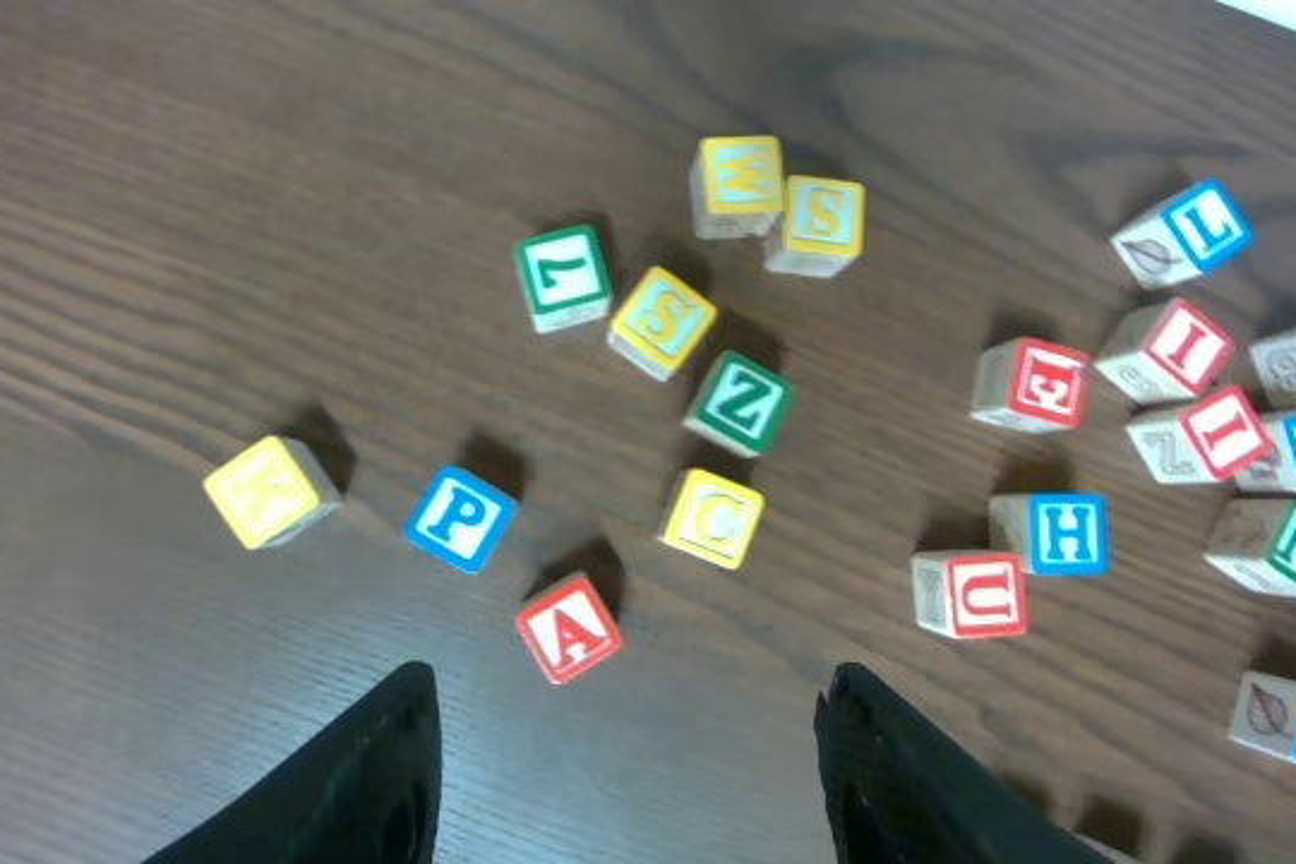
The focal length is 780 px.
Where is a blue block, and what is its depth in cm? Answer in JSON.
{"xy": [462, 517], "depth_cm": 28.1}
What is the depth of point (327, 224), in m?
0.317
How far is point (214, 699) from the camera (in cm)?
29.7
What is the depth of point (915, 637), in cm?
32.0
